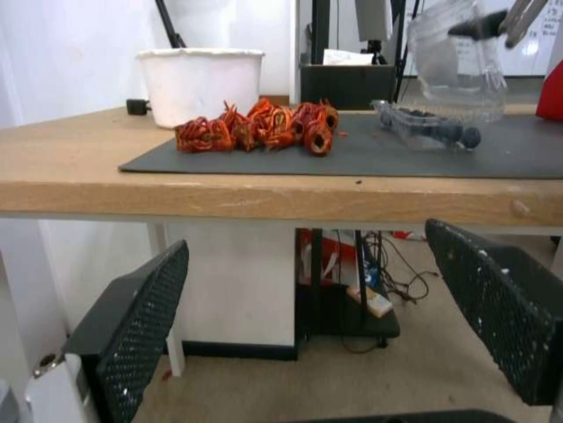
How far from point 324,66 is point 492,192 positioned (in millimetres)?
519

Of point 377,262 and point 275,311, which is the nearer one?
point 275,311

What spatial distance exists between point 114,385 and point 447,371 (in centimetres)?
131.5

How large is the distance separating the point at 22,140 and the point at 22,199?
217mm

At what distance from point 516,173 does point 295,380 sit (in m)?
0.975

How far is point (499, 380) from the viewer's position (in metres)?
1.070

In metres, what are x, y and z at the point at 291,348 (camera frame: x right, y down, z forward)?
(0.046, 0.396, 1.138)

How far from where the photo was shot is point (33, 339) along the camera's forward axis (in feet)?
3.434

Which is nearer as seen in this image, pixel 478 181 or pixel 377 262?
pixel 478 181

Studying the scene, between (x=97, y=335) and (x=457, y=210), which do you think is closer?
(x=97, y=335)

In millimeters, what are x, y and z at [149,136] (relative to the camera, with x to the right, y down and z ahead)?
(-207, -95, 451)

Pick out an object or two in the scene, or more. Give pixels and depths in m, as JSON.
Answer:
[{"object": "lid", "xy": [457, 70], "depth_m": 0.273}]

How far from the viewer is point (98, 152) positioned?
364 mm

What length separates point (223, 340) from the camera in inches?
45.72

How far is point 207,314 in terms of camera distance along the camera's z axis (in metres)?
1.133

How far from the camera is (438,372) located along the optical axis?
1107 mm

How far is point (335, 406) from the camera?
1002mm

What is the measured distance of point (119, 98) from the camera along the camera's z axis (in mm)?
905
